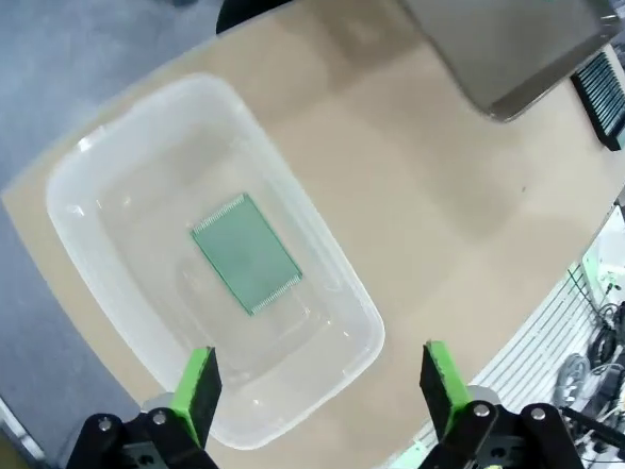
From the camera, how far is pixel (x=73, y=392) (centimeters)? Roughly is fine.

Its depth is about 114 cm.

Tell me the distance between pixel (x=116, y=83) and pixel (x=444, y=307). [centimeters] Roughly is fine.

It comes to 124 cm.

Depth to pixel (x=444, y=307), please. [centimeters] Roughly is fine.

Depth: 51 cm.

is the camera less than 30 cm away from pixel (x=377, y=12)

Nope.

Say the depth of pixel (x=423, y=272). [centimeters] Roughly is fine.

Estimated at 50 cm.

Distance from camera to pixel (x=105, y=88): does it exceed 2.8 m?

Nope.

